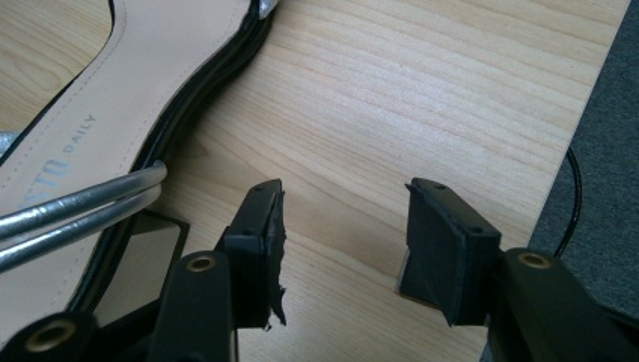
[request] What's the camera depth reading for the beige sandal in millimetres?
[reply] 119 mm
